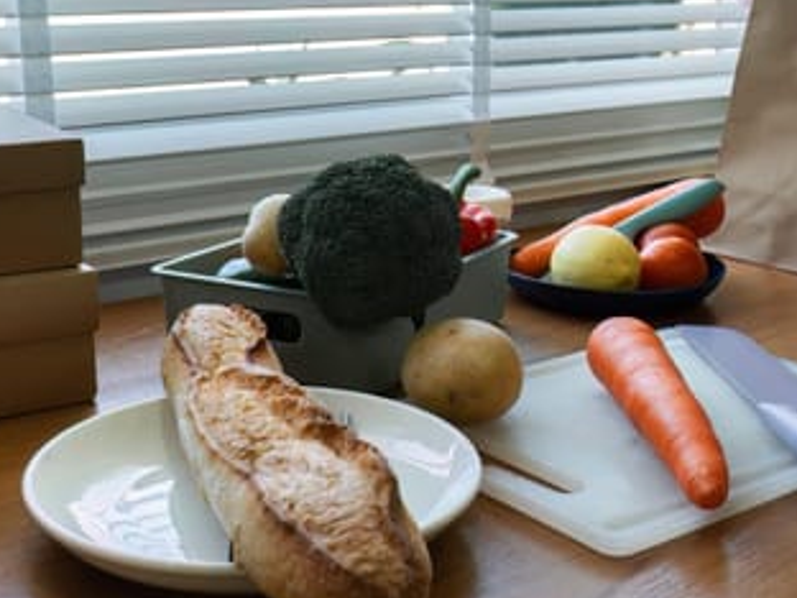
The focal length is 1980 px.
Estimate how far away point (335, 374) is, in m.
1.29
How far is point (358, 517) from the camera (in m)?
0.96
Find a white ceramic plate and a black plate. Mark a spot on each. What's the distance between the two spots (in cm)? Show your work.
White ceramic plate: at (169, 517), depth ~ 108.6 cm
Black plate: at (616, 297), depth ~ 149.1 cm
Gap across the image ~ 30.3 cm
Depth gap = 149.1 - 108.6 = 40.5 cm
Distance = sqrt(gap across the image**2 + depth gap**2) = sqrt(30.3**2 + 40.5**2) = 50.6 cm
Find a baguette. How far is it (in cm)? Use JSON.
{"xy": [292, 484], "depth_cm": 98.6}
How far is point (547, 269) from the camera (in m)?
1.58
